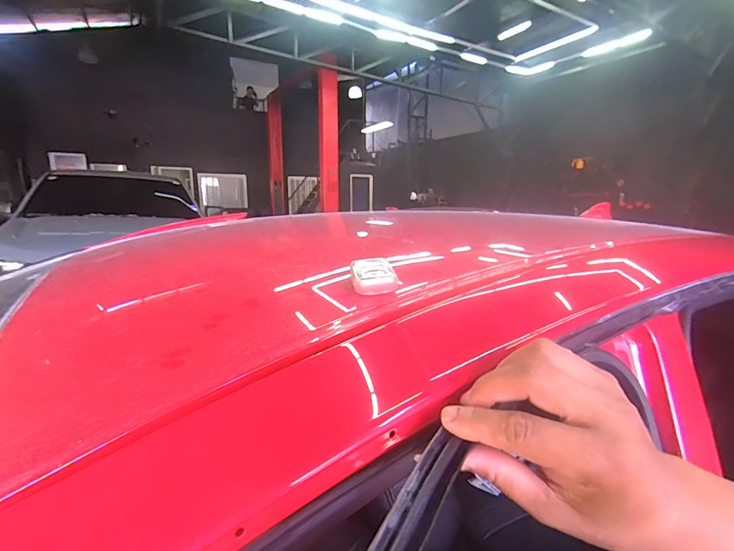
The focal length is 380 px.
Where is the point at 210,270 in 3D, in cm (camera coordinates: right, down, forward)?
(-18.9, -0.6, 46.6)

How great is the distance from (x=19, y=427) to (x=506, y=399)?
0.29 meters

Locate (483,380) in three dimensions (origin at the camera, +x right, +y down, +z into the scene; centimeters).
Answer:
(7.1, 6.4, 23.2)

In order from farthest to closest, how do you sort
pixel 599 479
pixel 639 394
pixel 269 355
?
pixel 639 394 → pixel 269 355 → pixel 599 479

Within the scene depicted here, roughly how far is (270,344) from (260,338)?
1.3 centimetres

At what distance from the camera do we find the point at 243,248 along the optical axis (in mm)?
560

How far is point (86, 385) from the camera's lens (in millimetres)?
262

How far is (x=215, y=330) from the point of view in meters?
0.31

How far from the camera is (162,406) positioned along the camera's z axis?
0.755ft

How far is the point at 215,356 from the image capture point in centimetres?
27.1

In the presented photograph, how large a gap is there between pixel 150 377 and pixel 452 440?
20.0 centimetres

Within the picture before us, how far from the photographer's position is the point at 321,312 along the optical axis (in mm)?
323

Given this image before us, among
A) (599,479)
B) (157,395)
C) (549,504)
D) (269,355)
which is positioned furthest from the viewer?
(269,355)

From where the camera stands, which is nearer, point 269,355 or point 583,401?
point 583,401

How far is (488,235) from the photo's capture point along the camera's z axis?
91.9 centimetres

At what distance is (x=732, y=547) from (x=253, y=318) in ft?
1.12

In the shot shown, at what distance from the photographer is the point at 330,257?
0.47m

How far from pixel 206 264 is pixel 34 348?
7.93 inches

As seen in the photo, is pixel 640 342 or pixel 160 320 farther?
pixel 640 342

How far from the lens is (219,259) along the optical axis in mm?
512

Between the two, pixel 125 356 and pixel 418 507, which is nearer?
pixel 418 507

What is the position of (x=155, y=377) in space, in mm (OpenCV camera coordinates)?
(-140, 68, 256)

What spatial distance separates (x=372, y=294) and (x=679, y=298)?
0.39m
